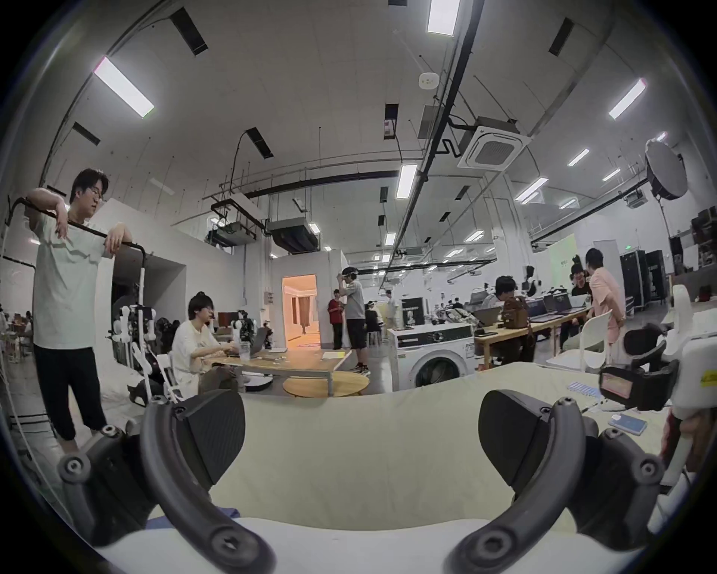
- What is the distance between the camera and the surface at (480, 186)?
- I'd say 634 cm.
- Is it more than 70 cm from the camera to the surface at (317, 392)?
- Yep.
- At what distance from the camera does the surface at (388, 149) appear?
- The camera is 495 cm from the surface at (388, 149).
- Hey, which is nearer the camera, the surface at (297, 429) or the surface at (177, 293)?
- Pretty sure it's the surface at (297, 429).
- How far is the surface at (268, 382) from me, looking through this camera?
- 259 cm.
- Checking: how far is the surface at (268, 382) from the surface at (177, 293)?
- About 329 cm.
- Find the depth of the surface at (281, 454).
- Around 50 cm.
